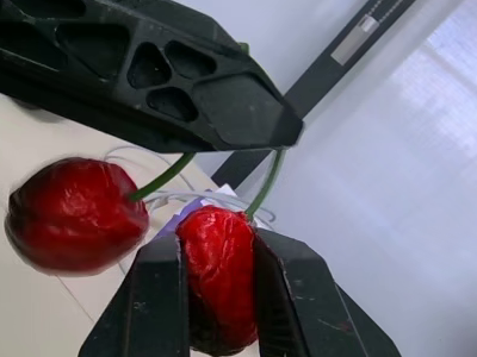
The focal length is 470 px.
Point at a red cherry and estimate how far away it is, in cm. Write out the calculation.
Position in the image: (72, 224)
Edges: (17, 252), (133, 182)
Apparent size = sqrt((133 - 17)^2 + (252 - 182)^2) = 135 px
Actual size ≈ 2.9 cm
Depth = focal length * actual size / apparent size = 470 * 2.9 / 135 = 10.1 cm
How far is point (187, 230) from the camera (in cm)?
9.2
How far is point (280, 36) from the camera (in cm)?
79.0
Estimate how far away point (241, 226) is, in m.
0.092
